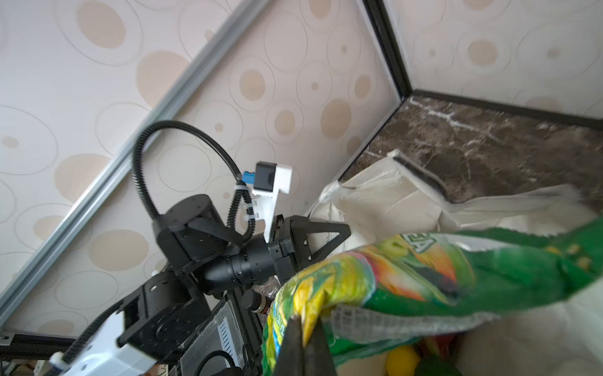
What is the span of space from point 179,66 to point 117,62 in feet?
0.30

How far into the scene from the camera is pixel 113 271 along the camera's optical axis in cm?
52.7

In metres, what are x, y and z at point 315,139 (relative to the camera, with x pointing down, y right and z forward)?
(-0.125, 0.039, 0.647)

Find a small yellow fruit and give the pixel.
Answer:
[401, 364]

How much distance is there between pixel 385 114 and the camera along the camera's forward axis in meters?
0.74

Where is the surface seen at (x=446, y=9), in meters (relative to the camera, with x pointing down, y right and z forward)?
(-0.329, 0.285, 0.460)

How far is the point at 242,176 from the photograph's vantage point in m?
0.29

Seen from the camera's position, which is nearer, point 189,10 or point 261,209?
point 261,209

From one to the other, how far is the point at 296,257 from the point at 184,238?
13.3 cm

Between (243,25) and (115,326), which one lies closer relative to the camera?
(115,326)

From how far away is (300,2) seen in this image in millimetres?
495

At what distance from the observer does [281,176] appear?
0.28 m

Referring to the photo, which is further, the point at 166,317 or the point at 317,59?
the point at 317,59

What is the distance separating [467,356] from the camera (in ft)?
1.03

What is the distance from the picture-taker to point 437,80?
1.999 ft

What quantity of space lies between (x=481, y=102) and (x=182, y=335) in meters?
0.70

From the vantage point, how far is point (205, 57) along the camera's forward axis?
1.402ft

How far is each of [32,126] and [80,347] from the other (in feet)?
1.11
